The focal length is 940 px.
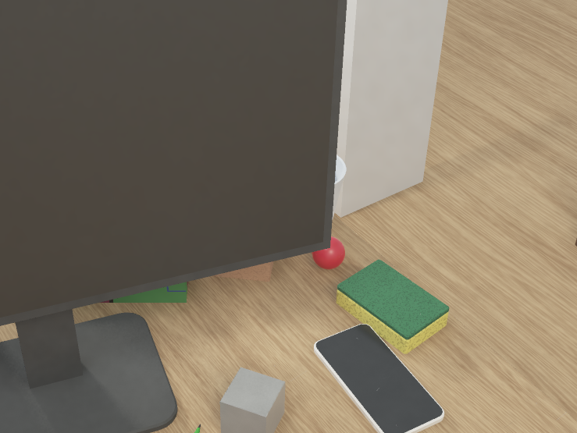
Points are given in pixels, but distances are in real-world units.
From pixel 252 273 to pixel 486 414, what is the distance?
31.6cm

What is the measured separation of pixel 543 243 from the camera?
260.5 centimetres

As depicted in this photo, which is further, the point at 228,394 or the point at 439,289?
the point at 439,289

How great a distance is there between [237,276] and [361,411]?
0.241 meters

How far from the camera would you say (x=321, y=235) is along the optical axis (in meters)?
0.979

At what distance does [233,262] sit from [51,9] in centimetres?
33.4

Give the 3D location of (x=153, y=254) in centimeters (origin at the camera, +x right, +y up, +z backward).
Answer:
(-13.0, -3.7, -91.1)

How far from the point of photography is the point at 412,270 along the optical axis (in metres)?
2.504

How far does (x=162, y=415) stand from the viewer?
94.9 centimetres

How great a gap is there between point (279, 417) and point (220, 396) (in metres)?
0.070

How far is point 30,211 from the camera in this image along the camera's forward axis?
82.9 centimetres

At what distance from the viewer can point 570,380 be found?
2.215 m

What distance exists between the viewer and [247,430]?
926 millimetres

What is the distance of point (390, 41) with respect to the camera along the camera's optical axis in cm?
239.7

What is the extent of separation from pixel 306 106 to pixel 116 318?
0.351 meters

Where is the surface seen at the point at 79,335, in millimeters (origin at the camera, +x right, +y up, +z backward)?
(-229, -131, -1032)

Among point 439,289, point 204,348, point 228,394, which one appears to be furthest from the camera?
point 439,289

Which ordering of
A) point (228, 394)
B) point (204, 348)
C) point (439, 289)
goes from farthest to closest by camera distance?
point (439, 289) > point (204, 348) > point (228, 394)

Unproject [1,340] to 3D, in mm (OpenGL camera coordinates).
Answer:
(-316, -136, -1038)

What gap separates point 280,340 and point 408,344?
5.55 inches

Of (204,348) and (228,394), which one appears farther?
(204,348)

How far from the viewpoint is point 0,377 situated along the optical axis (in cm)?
98.2
